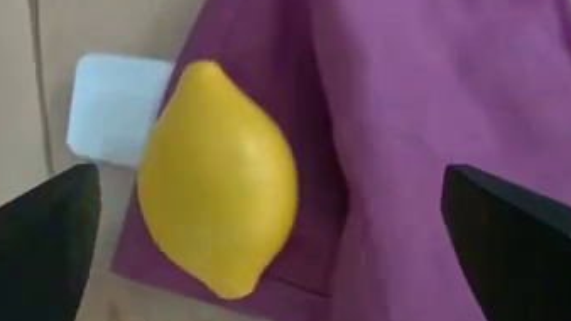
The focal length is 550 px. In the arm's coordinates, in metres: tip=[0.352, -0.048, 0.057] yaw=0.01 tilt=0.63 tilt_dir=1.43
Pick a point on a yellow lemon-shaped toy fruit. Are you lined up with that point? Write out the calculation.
Yellow lemon-shaped toy fruit: at (217, 179)
Spot straight below the gripper: (267, 199)
Error right in the image ≈ -0.013 m
Error up in the image ≈ 0.004 m
Image right, in the arm's axes = (cos(yaw), sin(yaw)) = (cos(0.01), sin(0.01)) = (1.000, 0.010)
Image up, in the arm's axes = (-sin(yaw), cos(yaw)) = (-0.010, 1.000)
Move = error right * image right + error up * image up = -0.013 * (1.000, 0.010) + 0.004 * (-0.010, 1.000) = (-0.013, 0.004) m
New position = tip + move = (0.352, -0.048) + (-0.013, 0.004) = (0.339, -0.044) m
Distance to move = sqrt((-0.013)^2 + 0.004^2) = 0.014 m
Lined up (within 0.02 m)? 0.014 < 0.02, so yes
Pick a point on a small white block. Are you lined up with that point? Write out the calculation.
Small white block: at (114, 105)
Spot straight below the gripper: (267, 199)
Error right in the image ≈ -0.044 m
Error up in the image ≈ 0.030 m
Image right, in the arm's axes = (cos(yaw), sin(yaw)) = (cos(0.01), sin(0.01)) = (1.000, 0.010)
Image up, in the arm's axes = (-sin(yaw), cos(yaw)) = (-0.010, 1.000)
Move = error right * image right + error up * image up = -0.044 * (1.000, 0.010) + 0.030 * (-0.010, 1.000) = (-0.044, 0.030) m
New position = tip + move = (0.352, -0.048) + (-0.044, 0.030) = (0.308, -0.018) m
Distance to move = sqrt((-0.044)^2 + 0.030^2) = 0.053 m
Lined up (within 0.02 m)? 0.053 >= 0.02, so no
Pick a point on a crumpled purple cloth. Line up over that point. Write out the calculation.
Crumpled purple cloth: at (492, 81)
Spot straight below the gripper: (267, 199)
Error right in the image ≈ 0.080 m
Error up in the image ≈ 0.041 m
Image right, in the arm's axes = (cos(yaw), sin(yaw)) = (cos(0.01), sin(0.01)) = (1.000, 0.010)
Image up, in the arm's axes = (-sin(yaw), cos(yaw)) = (-0.010, 1.000)
Move = error right * image right + error up * image up = 0.080 * (1.000, 0.010) + 0.041 * (-0.010, 1.000) = (0.080, 0.042) m
New position = tip + move = (0.352, -0.048) + (0.080, 0.042) = (0.432, -0.006) m
Distance to move = sqrt(0.080^2 + 0.042^2) = 0.090 m
Lined up to begin with (within 0.02 m)? 0.090 >= 0.02, so no
